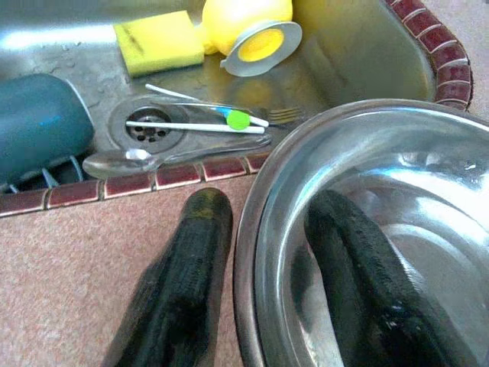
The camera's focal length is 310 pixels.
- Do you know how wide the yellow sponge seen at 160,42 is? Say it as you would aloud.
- eight centimetres
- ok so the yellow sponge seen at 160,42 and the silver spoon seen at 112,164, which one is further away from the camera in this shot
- the yellow sponge
